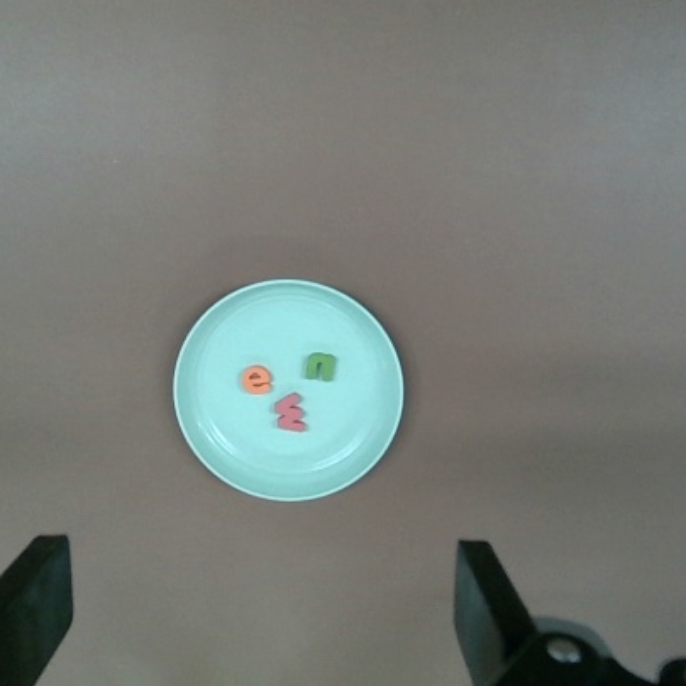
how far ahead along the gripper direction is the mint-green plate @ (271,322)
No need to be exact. 41cm in the pointing direction.
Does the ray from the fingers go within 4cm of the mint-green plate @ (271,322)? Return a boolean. True
